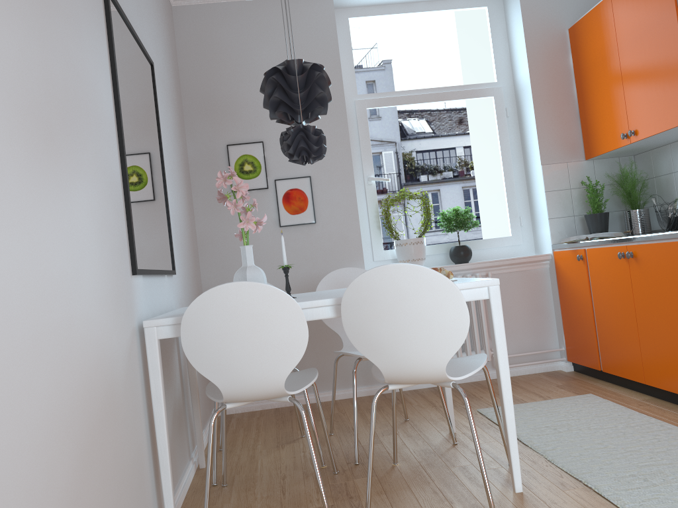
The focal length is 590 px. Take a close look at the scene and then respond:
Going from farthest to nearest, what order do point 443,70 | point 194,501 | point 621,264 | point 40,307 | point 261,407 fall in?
point 443,70, point 261,407, point 621,264, point 194,501, point 40,307

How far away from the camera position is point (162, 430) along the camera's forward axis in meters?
2.01

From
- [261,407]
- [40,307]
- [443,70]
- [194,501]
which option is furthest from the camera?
[443,70]

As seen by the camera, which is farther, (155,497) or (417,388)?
(417,388)

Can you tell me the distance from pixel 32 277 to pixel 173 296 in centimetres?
161

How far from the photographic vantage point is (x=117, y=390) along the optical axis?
1730mm

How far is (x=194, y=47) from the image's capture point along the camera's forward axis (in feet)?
13.0

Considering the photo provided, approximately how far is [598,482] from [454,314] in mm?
860

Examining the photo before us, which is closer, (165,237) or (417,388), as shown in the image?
(165,237)

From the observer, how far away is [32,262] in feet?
4.02

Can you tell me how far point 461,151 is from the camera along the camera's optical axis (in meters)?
4.24

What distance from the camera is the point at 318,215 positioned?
397 centimetres

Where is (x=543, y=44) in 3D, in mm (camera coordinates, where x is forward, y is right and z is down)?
(4064, 1536, -1406)

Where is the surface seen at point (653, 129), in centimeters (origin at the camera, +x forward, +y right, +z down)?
(330, 187, -66)

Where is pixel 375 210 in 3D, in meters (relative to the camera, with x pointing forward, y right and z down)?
(4.17, 0.38, -0.26)

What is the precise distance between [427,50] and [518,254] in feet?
5.36

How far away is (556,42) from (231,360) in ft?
11.0

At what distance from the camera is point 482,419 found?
10.1 feet

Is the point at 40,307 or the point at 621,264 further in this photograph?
the point at 621,264

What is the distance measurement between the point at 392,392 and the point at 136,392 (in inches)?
42.8

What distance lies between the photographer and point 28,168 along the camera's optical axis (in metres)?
1.26

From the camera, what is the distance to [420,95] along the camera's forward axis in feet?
13.9

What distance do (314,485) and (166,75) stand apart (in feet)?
7.76
